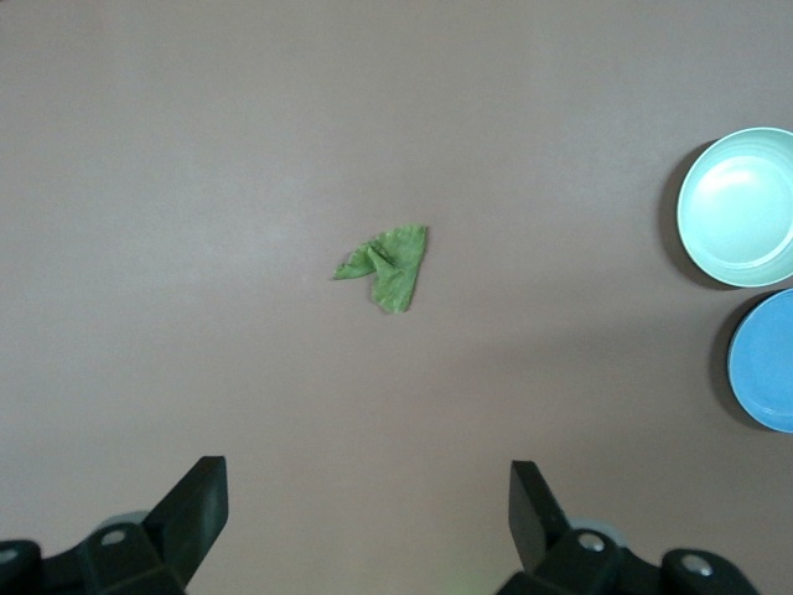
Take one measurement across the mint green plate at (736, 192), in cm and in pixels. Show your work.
Physical size ≈ 19.2 cm
Opposite edges: (735, 133), (735, 285)
Size in pixels = 285 − 133 = 152 px
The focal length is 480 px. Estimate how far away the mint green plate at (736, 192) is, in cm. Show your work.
Depth = focal length × physical size / size in pixels = 480 × 19.2 / 152 = 60.6 cm
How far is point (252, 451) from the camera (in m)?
0.66
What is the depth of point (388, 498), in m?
0.67
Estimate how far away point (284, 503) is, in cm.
66.8
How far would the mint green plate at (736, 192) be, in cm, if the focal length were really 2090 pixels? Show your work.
Depth = focal length × physical size / size in pixels = 2090 × 19.2 / 152 = 264.0 cm
